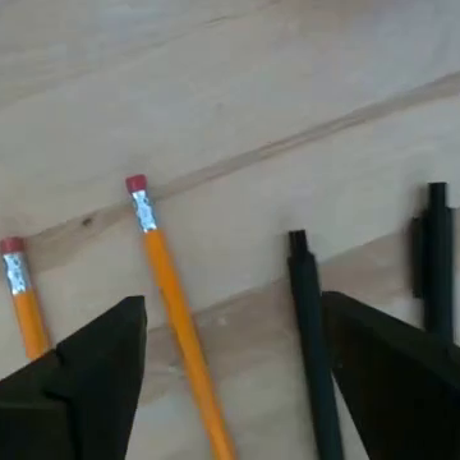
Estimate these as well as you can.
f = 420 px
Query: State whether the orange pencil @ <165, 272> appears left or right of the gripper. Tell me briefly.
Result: I'd say left.
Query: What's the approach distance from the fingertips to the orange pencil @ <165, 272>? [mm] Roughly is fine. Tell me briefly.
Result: About 44 mm.
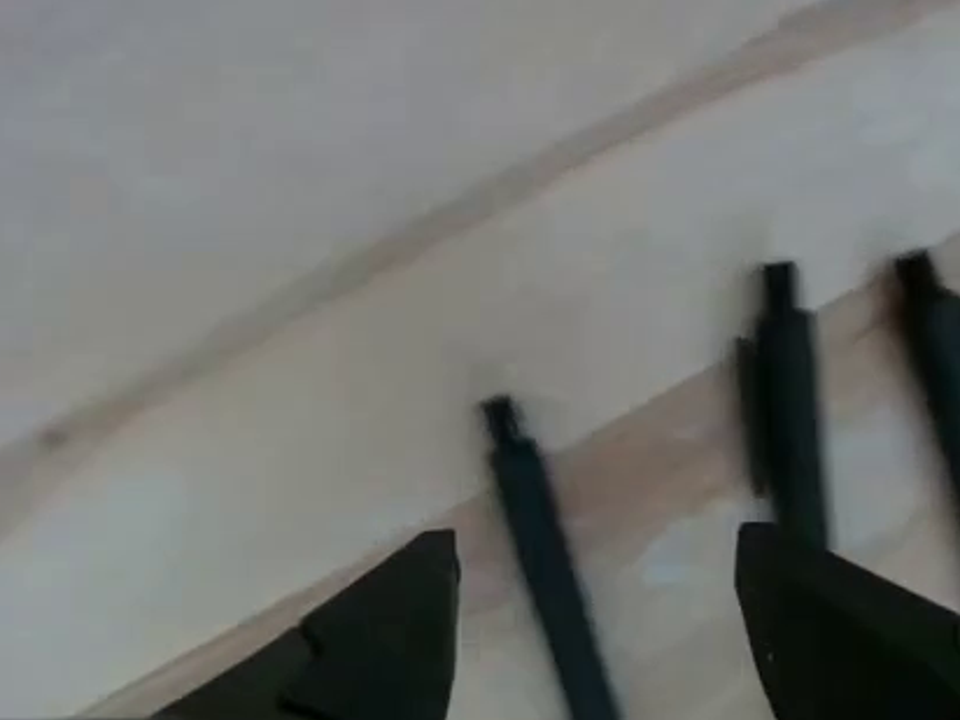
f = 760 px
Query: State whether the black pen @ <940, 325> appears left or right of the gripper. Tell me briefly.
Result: I'd say right.
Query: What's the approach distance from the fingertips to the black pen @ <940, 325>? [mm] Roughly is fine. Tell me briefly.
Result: About 44 mm.
